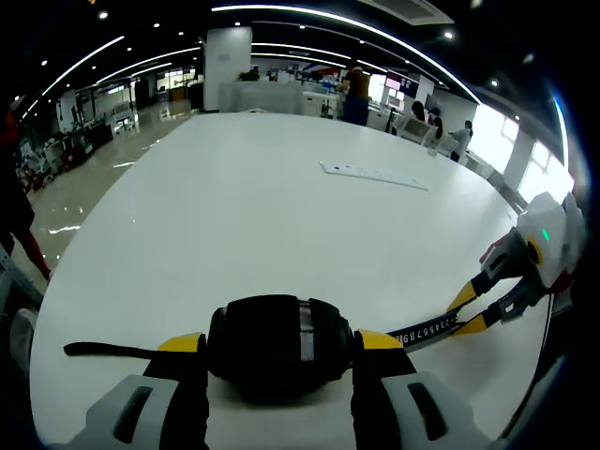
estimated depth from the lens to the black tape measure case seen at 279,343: 74 mm
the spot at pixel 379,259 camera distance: 230 mm
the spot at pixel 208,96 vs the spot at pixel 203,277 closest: The spot at pixel 203,277
